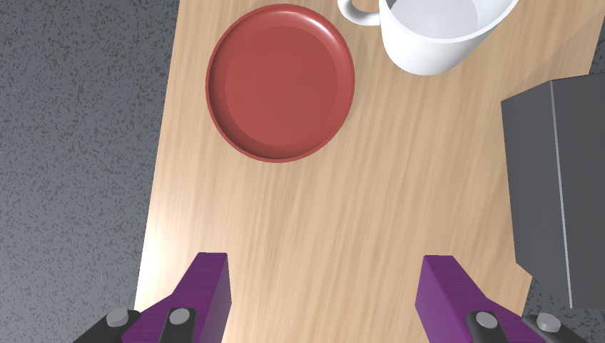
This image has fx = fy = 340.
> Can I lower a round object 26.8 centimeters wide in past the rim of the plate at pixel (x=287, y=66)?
No.
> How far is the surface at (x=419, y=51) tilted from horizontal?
Approximately 89°.
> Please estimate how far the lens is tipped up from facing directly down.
Approximately 14°.
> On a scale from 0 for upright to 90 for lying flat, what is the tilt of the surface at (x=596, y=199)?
Approximately 90°.
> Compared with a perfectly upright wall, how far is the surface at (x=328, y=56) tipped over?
Approximately 88°.
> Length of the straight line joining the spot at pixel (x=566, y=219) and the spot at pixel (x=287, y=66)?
Approximately 23.8 centimeters.
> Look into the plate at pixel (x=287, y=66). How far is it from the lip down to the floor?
Approximately 0.9 centimeters.
